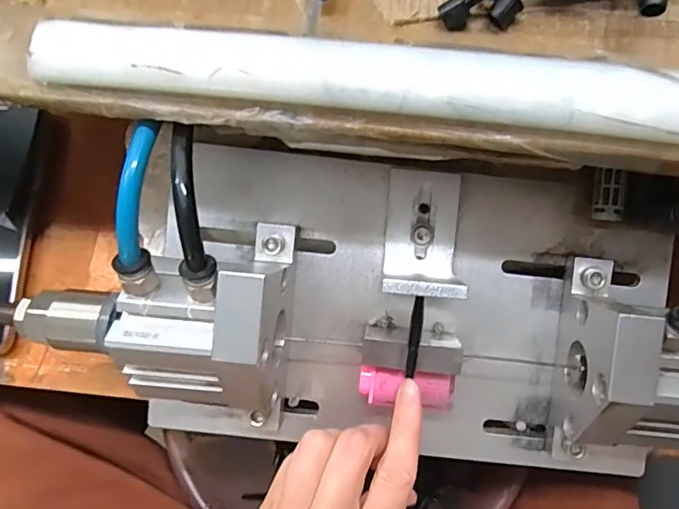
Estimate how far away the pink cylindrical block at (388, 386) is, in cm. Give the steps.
Edge pixels: (358, 385), (453, 393)
True size ≈ 4.8 cm
Apparent size = √((453 − 358)² + (393 − 385)²) = 95 px
Focal length ≈ 500 px
Depth = focal length × true size / apparent size = 500 × 4.8 / 95 = 25.3 cm
